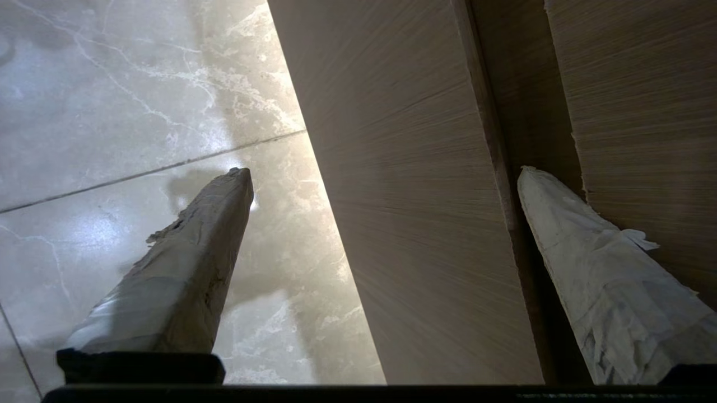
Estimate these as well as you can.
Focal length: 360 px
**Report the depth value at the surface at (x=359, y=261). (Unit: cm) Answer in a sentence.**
Measured from the camera, the surface at (x=359, y=261) is 30.1 centimeters away.

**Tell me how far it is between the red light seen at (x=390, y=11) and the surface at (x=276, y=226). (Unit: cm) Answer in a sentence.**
I don't see the red light anywhere in the frame.

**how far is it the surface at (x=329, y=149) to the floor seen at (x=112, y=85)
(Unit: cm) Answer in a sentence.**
The Euclidean distance from the surface at (x=329, y=149) to the floor seen at (x=112, y=85) measures 36.3 centimeters.

